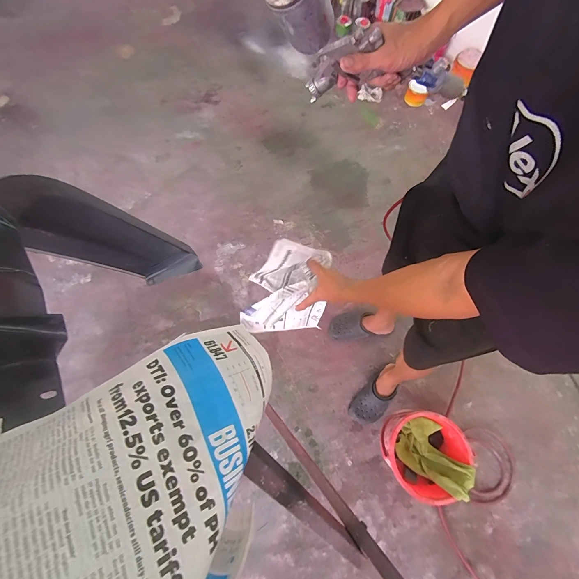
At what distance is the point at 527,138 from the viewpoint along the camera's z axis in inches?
8.80

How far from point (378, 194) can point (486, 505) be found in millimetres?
1353

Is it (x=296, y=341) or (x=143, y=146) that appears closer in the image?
(x=296, y=341)

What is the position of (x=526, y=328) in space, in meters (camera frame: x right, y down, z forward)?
(0.207, 0.034, 0.257)

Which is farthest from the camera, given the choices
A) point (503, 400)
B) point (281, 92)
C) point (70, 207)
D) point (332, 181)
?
point (281, 92)

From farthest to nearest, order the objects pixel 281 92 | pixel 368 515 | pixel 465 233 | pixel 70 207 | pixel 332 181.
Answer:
1. pixel 281 92
2. pixel 332 181
3. pixel 368 515
4. pixel 70 207
5. pixel 465 233

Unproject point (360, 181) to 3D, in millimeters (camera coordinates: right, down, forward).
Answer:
(367, -561, 1528)

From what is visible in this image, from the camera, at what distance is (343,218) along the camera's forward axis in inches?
57.09

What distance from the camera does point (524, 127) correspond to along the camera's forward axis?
22.1cm

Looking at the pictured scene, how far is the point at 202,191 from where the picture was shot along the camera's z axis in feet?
4.97

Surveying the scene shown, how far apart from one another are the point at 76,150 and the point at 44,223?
1.30 metres

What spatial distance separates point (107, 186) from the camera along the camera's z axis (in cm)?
154.1

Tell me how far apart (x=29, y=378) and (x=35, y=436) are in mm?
89

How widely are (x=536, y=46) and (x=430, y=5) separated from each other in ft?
7.83

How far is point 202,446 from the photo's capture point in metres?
0.26

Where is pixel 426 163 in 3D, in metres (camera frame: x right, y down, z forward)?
(0.720, -0.662, 1.549)

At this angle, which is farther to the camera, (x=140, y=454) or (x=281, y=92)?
(x=281, y=92)

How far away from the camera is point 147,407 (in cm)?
25.1

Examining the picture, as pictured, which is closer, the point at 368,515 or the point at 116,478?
the point at 116,478

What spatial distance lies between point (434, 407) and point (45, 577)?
1268 mm

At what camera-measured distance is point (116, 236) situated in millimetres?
832

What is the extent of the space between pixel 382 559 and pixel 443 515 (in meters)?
0.77

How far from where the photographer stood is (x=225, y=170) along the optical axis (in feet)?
5.13
